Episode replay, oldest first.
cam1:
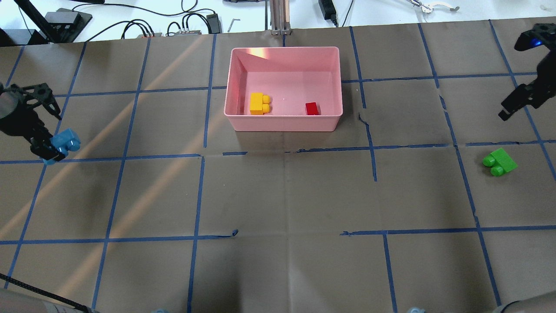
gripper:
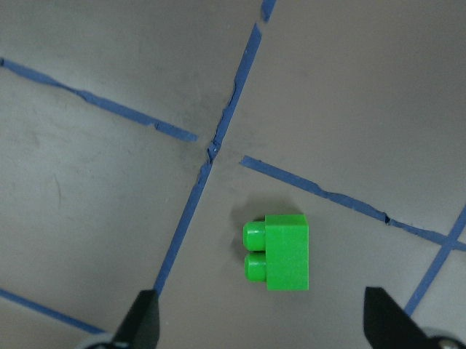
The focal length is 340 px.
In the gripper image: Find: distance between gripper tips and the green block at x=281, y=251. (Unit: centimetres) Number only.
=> 14
